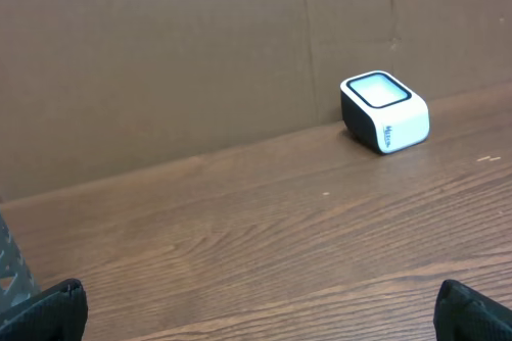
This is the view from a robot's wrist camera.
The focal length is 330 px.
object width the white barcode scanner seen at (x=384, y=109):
11 centimetres
